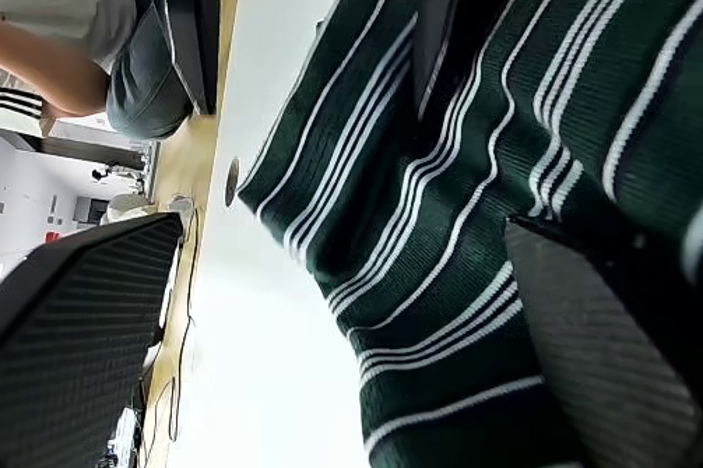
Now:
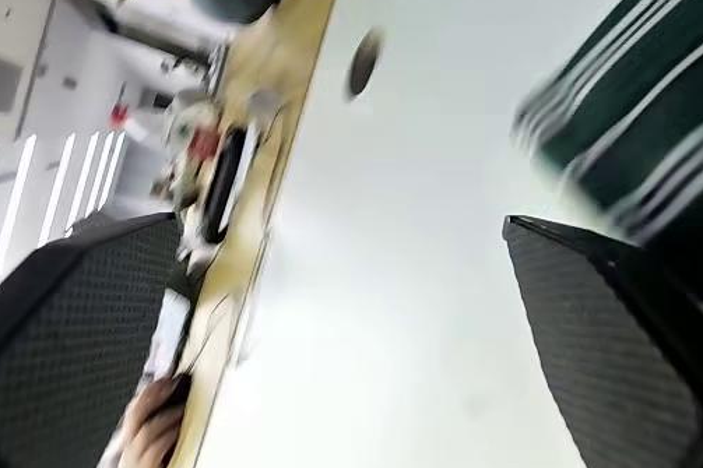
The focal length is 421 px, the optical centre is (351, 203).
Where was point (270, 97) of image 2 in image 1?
[187, 201]
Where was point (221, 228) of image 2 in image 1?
[161, 324]
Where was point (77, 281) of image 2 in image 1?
on the gripper
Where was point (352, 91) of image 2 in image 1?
[227, 204]
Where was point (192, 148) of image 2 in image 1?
hidden
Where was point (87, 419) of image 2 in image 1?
on the gripper
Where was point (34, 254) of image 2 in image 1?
on the gripper
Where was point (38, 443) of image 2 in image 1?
on the gripper
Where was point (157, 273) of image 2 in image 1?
on the gripper
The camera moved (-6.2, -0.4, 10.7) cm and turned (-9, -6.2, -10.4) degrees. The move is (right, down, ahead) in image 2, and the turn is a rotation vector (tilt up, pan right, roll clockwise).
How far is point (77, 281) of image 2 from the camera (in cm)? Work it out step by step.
In image 1: it moves with the camera, so can't triangulate
Estimated depth ≈ 6.3 cm
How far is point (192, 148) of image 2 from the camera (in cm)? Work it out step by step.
In image 1: hidden, so can't triangulate
Estimated depth ≈ 78.1 cm
